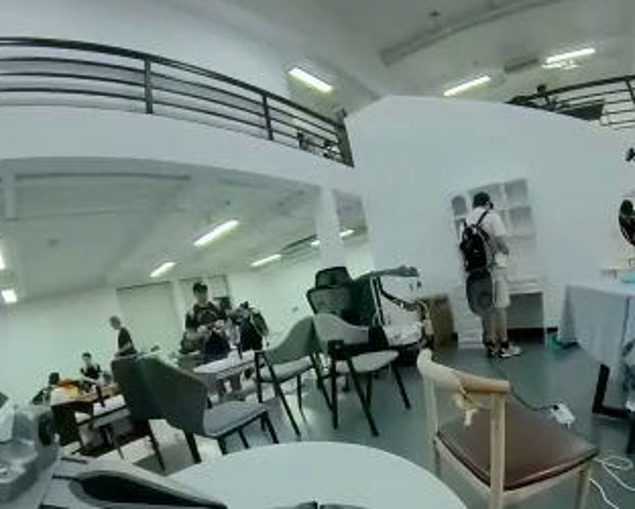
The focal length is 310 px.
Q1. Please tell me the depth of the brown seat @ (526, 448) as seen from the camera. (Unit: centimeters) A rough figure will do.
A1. 62 cm

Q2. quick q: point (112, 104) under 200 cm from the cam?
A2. No

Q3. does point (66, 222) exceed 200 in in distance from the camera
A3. No

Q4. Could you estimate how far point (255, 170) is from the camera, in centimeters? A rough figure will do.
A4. 354 cm

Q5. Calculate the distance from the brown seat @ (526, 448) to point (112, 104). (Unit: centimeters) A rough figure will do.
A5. 385 cm

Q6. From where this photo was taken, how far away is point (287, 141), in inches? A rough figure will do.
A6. 180 in

